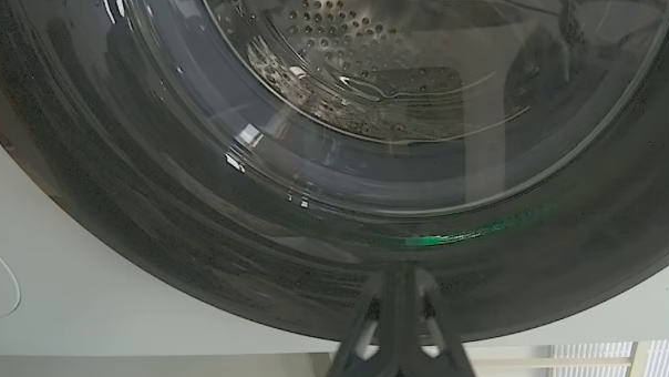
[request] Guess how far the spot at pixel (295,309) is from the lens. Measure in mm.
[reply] About 397 millimeters
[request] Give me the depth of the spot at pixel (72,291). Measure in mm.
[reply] About 462 millimeters
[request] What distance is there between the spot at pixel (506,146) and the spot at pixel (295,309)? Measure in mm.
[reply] About 192 millimeters
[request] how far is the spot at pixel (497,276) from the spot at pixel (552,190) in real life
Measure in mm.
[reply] About 72 millimeters
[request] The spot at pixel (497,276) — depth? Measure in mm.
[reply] About 369 millimeters
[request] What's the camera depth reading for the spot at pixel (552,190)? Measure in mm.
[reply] About 357 millimeters
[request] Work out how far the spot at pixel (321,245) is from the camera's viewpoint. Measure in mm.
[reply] About 402 millimeters
